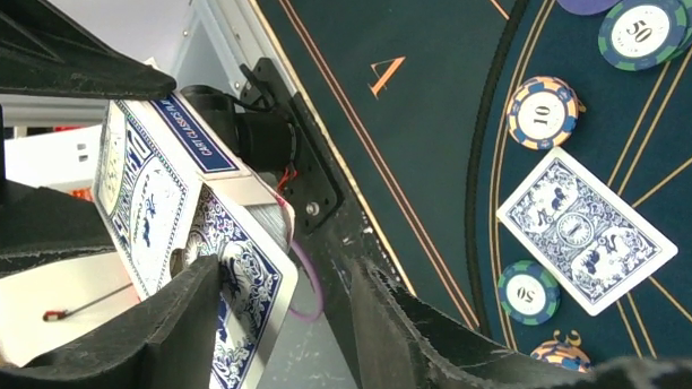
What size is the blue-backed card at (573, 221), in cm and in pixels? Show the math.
Physical size ≈ 8.8 cm
Edges: (528, 176), (636, 284)
Size in pixels = √((636 − 528)² + (284 − 176)²) = 153 px
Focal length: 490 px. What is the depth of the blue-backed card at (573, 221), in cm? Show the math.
Distance = focal length × physical size / size in pixels = 490 × 8.8 / 153 = 28.2 cm
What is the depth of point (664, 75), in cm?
25.8
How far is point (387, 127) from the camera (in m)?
0.424
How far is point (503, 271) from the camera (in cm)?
33.7
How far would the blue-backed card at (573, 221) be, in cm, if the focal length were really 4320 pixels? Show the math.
Distance = focal length × physical size / size in pixels = 4320 × 8.8 / 153 = 248.5 cm
